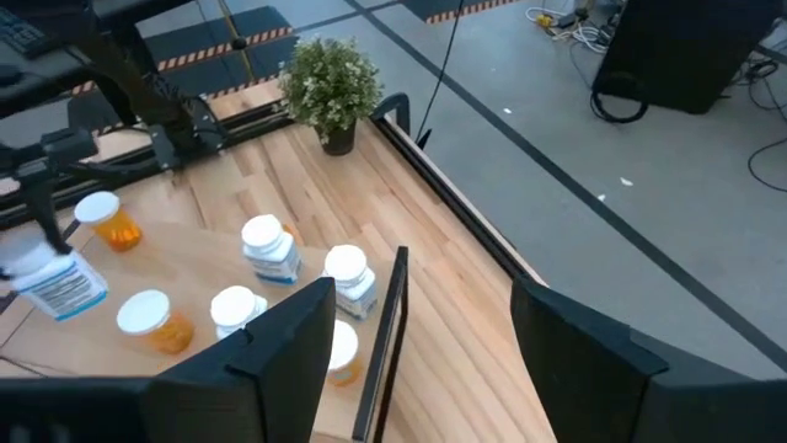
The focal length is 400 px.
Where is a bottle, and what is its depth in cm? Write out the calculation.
Position in the image: (272, 254)
Opposite edges: (251, 264), (293, 238)
Span in the image = sqrt((293 - 251)^2 + (264 - 238)^2) = 49 px
True span: about 5.5 cm
Depth = focal length * true span / span in the image = 400 * 5.5 / 49 = 44.9 cm
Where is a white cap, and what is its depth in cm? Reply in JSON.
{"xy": [143, 314], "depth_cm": 36.9}
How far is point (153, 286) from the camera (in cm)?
46.5
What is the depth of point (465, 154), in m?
2.03
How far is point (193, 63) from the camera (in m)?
2.53
